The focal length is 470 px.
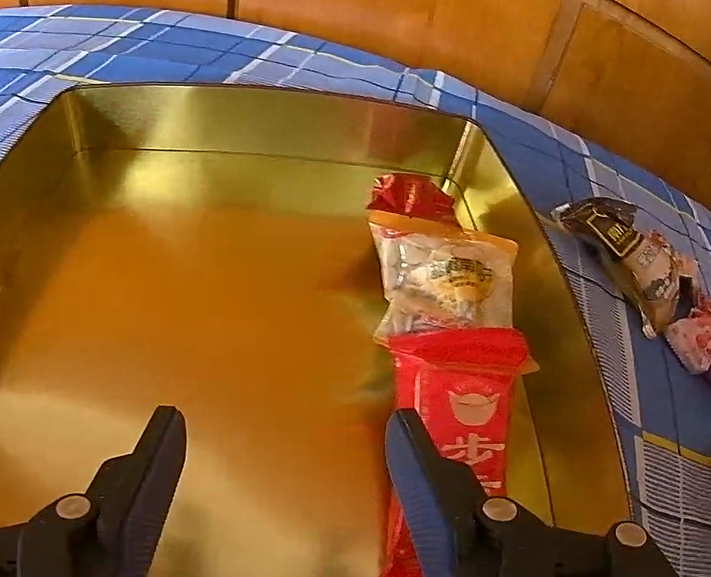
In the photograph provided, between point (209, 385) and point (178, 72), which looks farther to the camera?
point (178, 72)

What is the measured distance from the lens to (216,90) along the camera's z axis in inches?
10.42

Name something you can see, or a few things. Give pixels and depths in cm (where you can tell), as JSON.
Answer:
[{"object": "long red packet", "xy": [448, 448]}, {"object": "clear candy bag", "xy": [448, 277]}, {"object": "small red packet", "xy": [410, 198], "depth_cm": 25.3}, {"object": "gold tin tray", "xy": [136, 341], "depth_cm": 19.9}]

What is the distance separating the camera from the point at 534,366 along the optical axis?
199 mm

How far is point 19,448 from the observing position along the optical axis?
0.492 feet

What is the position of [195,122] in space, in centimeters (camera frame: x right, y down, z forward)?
(-10.1, -10.9, 27.8)

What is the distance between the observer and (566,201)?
1.193 ft

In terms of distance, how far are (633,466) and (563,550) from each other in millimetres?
189

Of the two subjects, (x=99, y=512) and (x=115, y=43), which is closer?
(x=99, y=512)

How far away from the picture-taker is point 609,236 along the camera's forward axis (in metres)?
0.30

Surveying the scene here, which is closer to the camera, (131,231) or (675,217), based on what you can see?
(131,231)

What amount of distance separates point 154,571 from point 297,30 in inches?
21.99

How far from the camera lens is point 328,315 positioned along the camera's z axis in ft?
0.76

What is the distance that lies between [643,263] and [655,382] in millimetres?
85

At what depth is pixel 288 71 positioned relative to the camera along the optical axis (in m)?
0.40

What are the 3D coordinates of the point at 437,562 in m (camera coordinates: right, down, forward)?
(0.017, 0.050, 0.075)

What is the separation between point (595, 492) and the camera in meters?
0.15

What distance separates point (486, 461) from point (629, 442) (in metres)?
0.12
